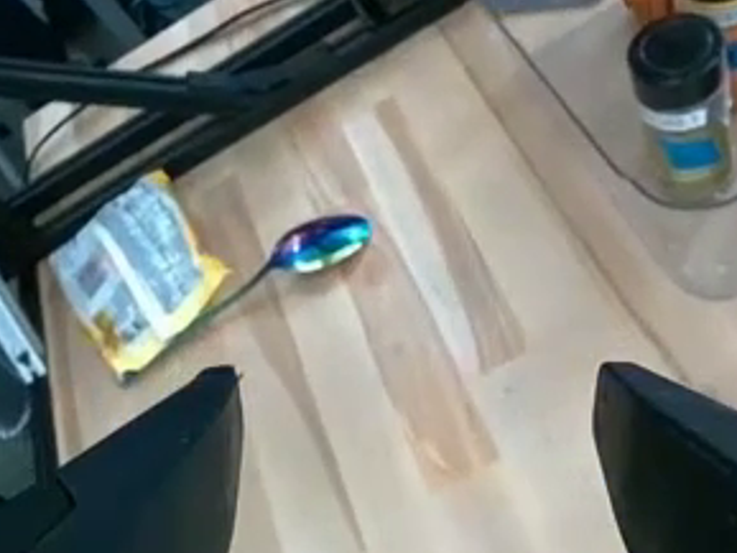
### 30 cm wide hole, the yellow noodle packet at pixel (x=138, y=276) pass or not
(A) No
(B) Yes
B

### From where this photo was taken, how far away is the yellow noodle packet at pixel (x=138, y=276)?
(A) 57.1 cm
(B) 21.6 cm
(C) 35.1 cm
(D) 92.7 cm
A

